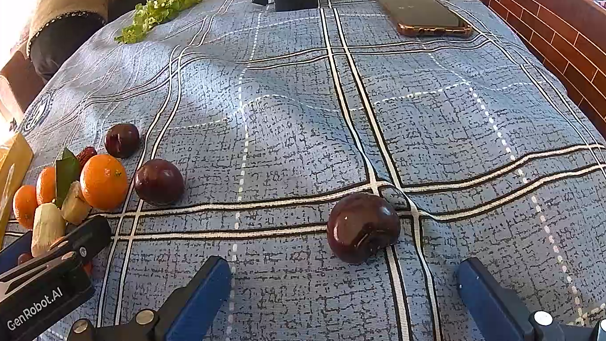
1. If this image were projected onto a see-through screen, is the phone on the right or left for viewers behind the screen?
left
2. Towing the phone and the lone plum away from the lens together, is the phone the trailing one?
no
3. Starting a slow upward pan at the bottom of the picture, which would a viewer see before the other: the phone or the lone plum?
the lone plum
4. Is the horizontal gap from the phone to the left edge bigger than half the image width?
yes
